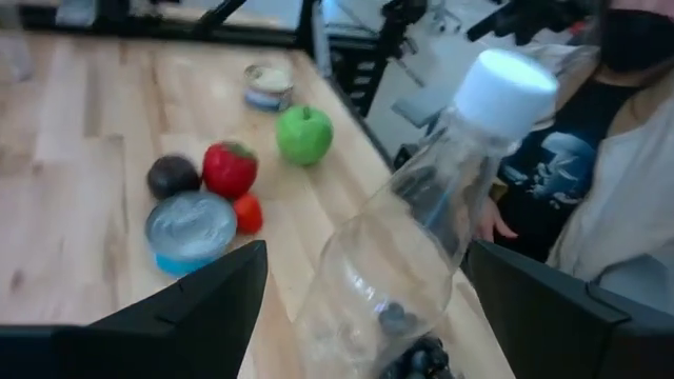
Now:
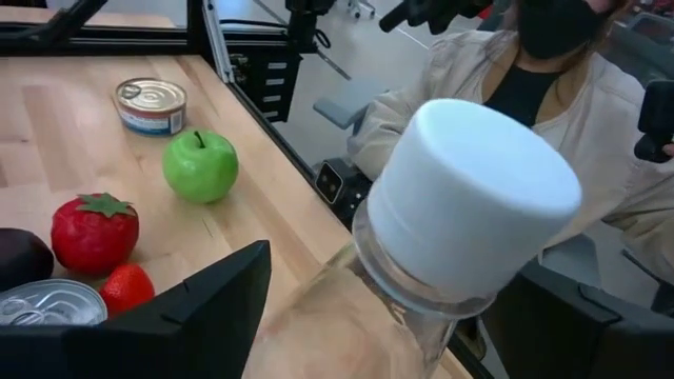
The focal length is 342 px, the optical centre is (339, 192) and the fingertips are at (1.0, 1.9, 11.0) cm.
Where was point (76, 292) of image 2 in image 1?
[217, 203]
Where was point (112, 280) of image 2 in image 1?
[238, 203]
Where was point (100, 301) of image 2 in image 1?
[232, 213]
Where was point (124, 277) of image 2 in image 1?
[246, 202]
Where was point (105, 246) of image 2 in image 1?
[236, 178]
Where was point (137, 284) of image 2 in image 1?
[254, 209]
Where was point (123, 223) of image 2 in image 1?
[250, 164]
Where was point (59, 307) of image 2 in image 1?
[206, 210]
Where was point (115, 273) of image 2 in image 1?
[240, 199]
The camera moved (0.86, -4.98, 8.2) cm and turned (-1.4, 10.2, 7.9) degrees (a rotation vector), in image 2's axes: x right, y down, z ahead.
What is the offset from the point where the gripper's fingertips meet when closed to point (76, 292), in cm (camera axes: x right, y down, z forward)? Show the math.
In image 1: (217, 203)
Lens distortion: small
Without the rotation = (217, 203) rotated by (1.4, -10.2, -7.9) degrees = (146, 218)
Parallax in y = 218 - 292 = -74 px
Pixels from centre = 218 - 192 = 26 px
Depth = (focal length * move down - pixels from centre * move ahead) / parallax = (342 * (-4.98) - 26 * 8.2) / (-74) = (-1703.16 - 213.2) / (-74) = -1916.36 / (-74) = 25.9 cm
Right of the camera ~ -20.3 cm
Down from the camera ~ 7.6 cm
From the fingertips = (right, down, depth) - fingertips = (-20.3, 7.6, 25.9) - (1.0, 1.9, 11.0) = (-21.3, 5.7, 14.9) cm
Would closing now pinch that exact spot? no
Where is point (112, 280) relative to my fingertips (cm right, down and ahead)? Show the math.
In image 1: (238, 203)
Lens distortion: small
Without the rotation = (238, 203) rotated by (1.4, -10.2, -7.9) degrees = (170, 214)
Parallax in y = 214 - 280 = -66 px
Pixels from centre = 214 - 192 = 22 px
Depth = (focal length * move down - pixels from centre * move ahead) / parallax = (342 * (-4.98) - 22 * 8.2) / (-66) = (-1703.16 - 180.4) / (-66) = -1883.56 / (-66) = 28.5 cm
Right of the camera ~ -19.2 cm
Down from the camera ~ 7.4 cm
From the fingertips = (right, down, depth) - fingertips = (-19.2, 7.4, 28.5) - (1.0, 1.9, 11.0) = (-20.2, 5.5, 17.5) cm
Would closing now pinch that exact spot? no
